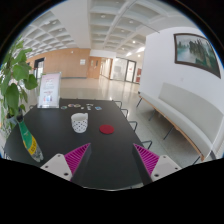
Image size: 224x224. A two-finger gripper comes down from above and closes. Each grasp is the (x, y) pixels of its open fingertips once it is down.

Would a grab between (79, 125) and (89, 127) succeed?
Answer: No

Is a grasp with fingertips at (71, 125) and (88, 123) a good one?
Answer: Yes

